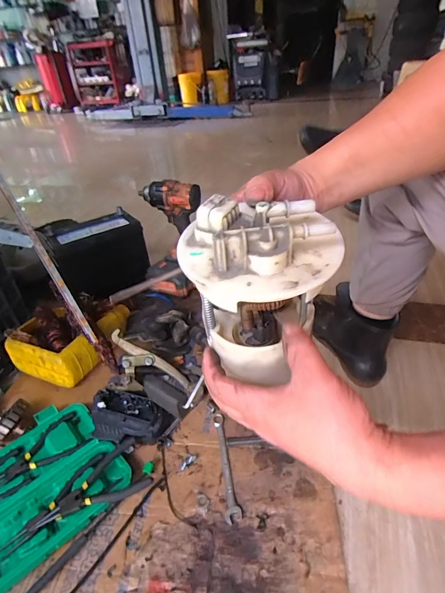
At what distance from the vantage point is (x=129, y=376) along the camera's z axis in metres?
0.692

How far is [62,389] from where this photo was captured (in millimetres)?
716

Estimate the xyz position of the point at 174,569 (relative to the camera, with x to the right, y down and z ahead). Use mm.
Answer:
(-64, 360, 457)

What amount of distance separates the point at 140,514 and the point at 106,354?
293 millimetres

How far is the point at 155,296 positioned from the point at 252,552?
0.676m

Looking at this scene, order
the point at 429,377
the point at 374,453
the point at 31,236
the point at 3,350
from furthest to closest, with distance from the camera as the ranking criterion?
the point at 3,350 > the point at 429,377 > the point at 31,236 > the point at 374,453

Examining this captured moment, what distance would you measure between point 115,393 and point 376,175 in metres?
0.516

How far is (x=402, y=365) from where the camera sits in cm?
70.4

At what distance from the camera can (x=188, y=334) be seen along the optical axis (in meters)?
0.788

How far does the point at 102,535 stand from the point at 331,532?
321mm

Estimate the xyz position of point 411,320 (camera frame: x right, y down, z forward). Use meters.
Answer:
(0.452, 0.058, 0.828)

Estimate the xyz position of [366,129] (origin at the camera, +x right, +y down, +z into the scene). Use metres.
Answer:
(0.146, -0.170, 0.352)

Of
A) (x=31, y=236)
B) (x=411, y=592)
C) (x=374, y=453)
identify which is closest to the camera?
(x=374, y=453)

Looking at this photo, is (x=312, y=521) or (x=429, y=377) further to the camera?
(x=429, y=377)

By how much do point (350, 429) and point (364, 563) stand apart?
36.5 centimetres

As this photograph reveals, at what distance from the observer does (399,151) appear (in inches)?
13.59

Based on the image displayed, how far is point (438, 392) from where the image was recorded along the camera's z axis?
656mm

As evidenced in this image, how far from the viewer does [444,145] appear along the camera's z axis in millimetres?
339

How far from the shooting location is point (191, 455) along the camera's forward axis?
0.569 m

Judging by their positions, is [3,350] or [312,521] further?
[3,350]

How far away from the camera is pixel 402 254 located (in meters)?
0.508

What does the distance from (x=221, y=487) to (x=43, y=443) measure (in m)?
0.318
